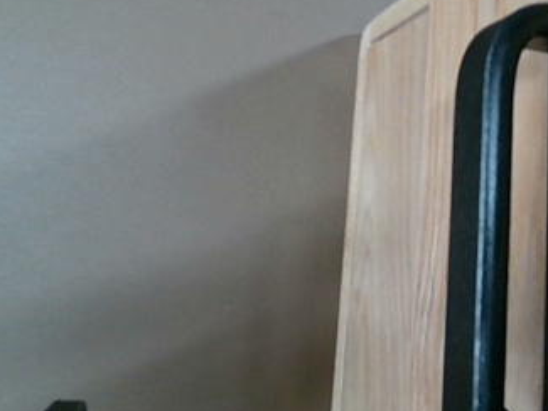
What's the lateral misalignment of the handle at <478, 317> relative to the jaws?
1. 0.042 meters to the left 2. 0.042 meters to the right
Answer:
2
